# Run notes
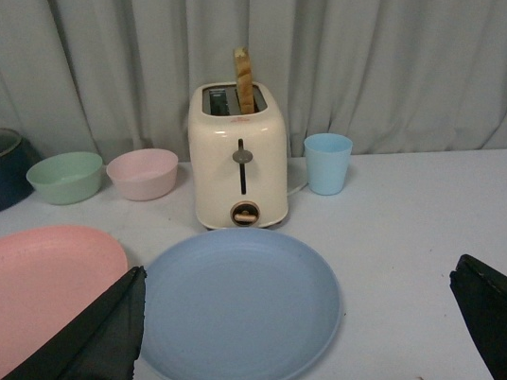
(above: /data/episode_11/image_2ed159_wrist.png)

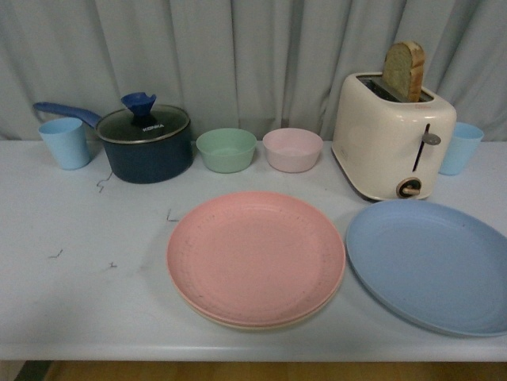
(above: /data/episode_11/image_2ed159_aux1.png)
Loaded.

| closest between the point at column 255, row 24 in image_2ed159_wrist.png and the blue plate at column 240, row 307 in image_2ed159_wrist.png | The blue plate at column 240, row 307 in image_2ed159_wrist.png. |
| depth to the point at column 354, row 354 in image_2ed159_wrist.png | 37 cm. |
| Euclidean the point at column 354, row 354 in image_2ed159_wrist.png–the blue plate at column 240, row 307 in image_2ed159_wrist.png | 13 cm. |
